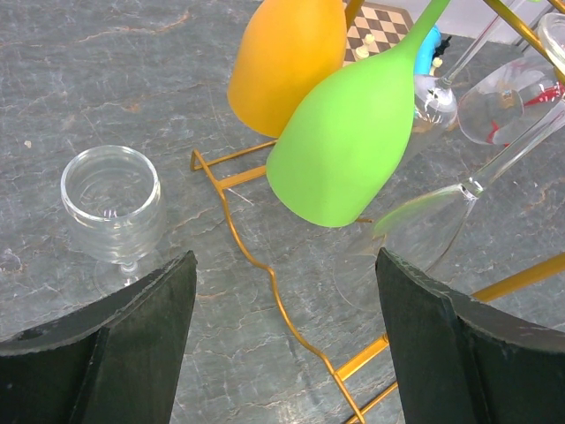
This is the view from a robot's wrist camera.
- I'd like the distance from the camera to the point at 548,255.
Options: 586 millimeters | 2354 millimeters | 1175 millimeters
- 586 millimeters
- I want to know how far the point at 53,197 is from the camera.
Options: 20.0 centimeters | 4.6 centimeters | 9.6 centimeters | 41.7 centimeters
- 41.7 centimeters
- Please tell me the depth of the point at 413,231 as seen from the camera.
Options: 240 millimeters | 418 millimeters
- 240 millimeters
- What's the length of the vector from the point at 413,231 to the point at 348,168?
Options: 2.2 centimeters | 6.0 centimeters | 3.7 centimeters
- 6.0 centimeters
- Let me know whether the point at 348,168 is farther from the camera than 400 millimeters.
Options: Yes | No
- No
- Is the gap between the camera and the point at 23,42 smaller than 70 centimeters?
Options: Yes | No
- Yes
